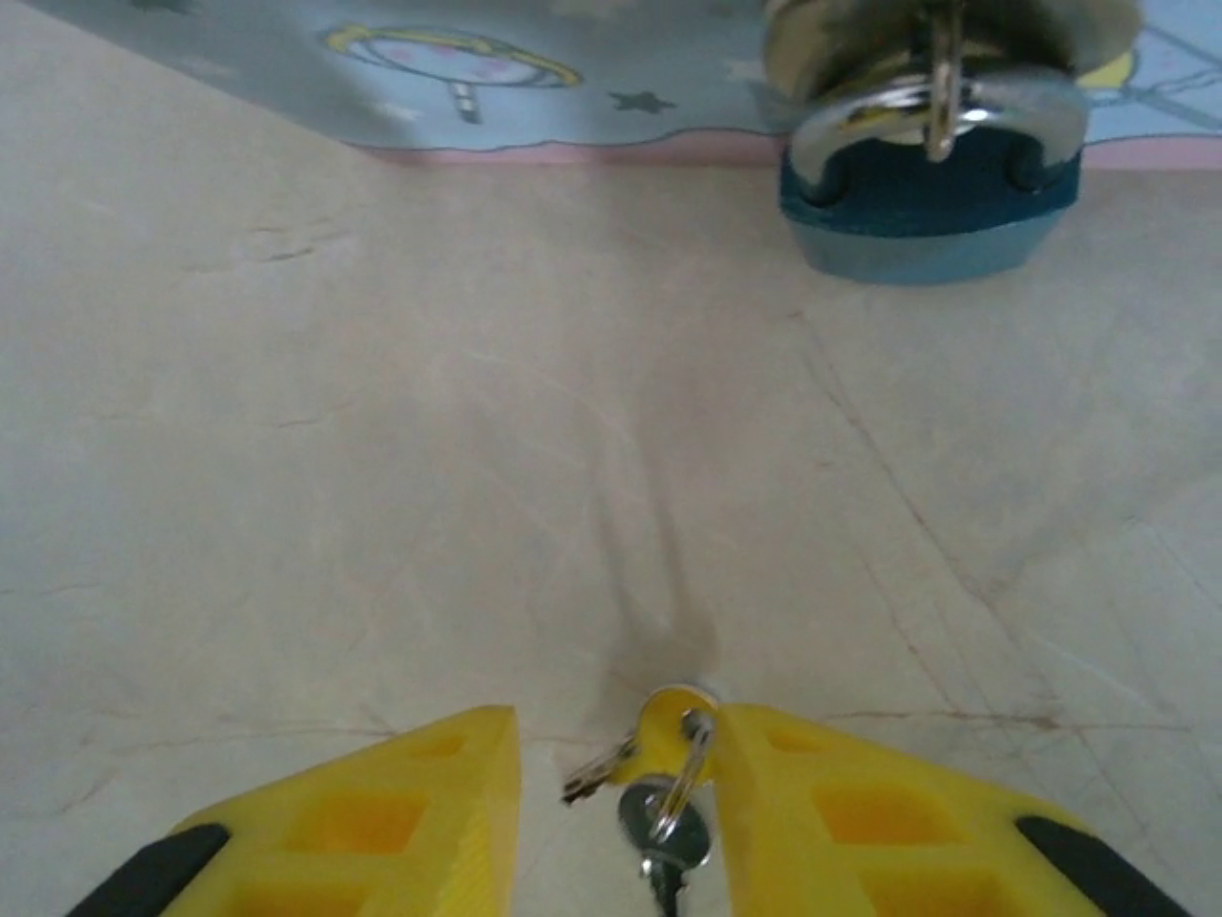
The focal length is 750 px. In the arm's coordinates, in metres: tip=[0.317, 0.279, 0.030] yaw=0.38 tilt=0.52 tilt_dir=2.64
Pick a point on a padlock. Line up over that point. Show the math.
Padlock: pixel (930, 214)
Going straight down, the gripper lands at: (649, 700)
Gap right in the image ≈ 0.034 m
Gap up in the image ≈ 0.059 m
Image right, in the arm's axes = (cos(yaw), sin(yaw)) = (cos(0.38), sin(0.38)) = (0.929, 0.371)
Image up, in the arm's axes = (-sin(yaw), cos(yaw)) = (-0.371, 0.929)
Move = gap right * image right + gap up * image up = 0.034 * (0.929, 0.371) + 0.059 * (-0.371, 0.929) = (0.010, 0.067) m
Goal = tip + move = (0.317, 0.279) + (0.010, 0.067) = (0.327, 0.346) m
Distance to move = sqrt(0.010^2 + 0.067^2) = 0.068 m
Lined up already (within 0.02 m)? 0.068 >= 0.02, so no
